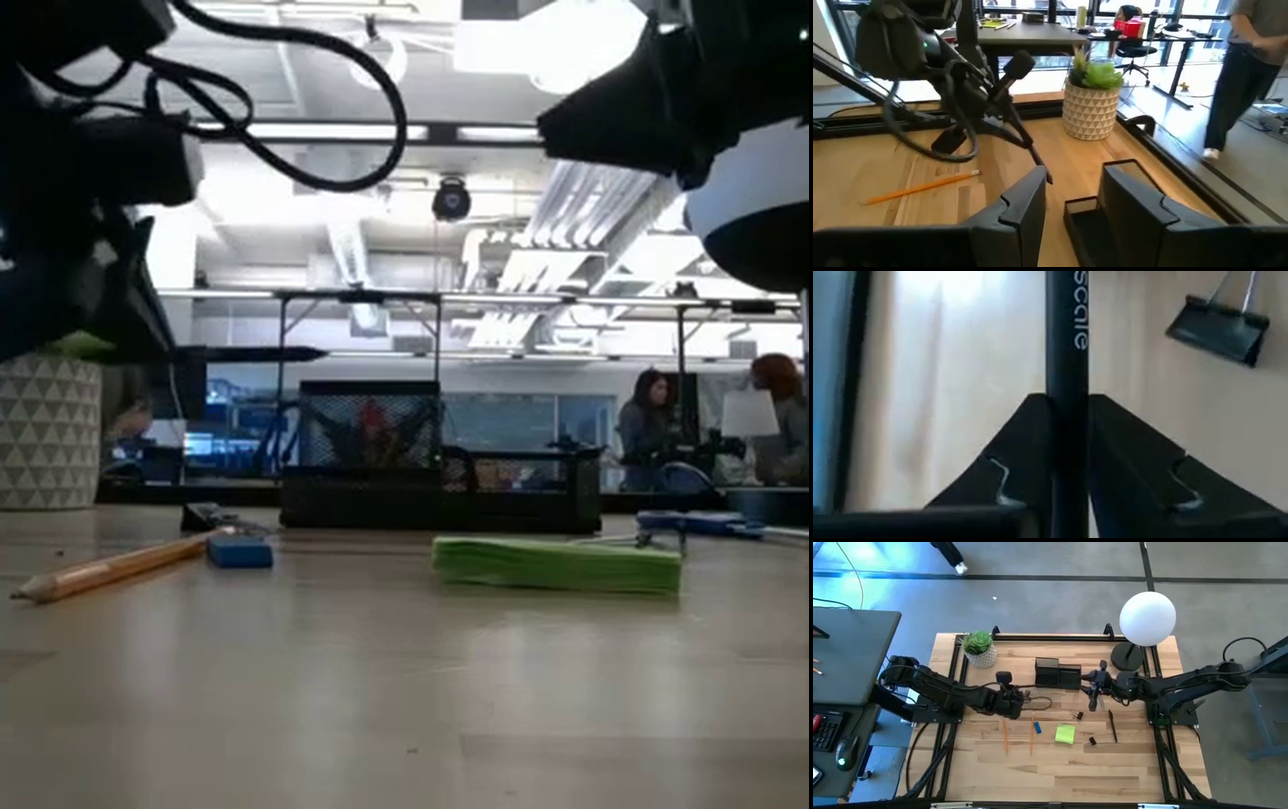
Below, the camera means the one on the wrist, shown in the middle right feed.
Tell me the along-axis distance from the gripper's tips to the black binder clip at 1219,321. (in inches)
The along-axis distance from the fingertips to the black binder clip at 1219,321 works out to 3.5 inches.
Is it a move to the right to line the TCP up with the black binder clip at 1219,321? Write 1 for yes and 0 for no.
1
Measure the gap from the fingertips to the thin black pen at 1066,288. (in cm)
The gap between the jaw tips and the thin black pen at 1066,288 is about 3.3 centimetres.
